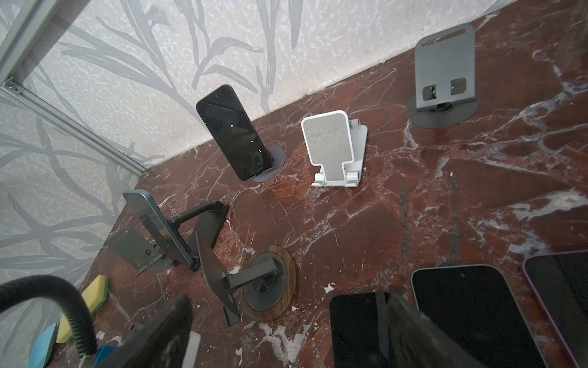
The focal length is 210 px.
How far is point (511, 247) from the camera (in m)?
0.192
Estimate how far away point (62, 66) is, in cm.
52.5
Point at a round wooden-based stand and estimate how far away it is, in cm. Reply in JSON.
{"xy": [268, 295], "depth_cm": 27.2}
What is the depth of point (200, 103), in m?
0.335
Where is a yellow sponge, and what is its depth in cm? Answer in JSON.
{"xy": [95, 295], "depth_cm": 45.9}
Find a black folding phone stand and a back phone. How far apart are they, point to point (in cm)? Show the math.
Black folding phone stand: pixel (174, 252), depth ≈ 35.1 cm
Back phone: pixel (221, 111), depth ≈ 33.6 cm
Gap across the image ≈ 23.3 cm
Depth gap = 35.1 - 33.6 = 1.5 cm
Straight-line distance = sqrt(gap across the image^2 + depth gap^2) = sqrt(23.3^2 + 1.5^2) = 23.3 cm
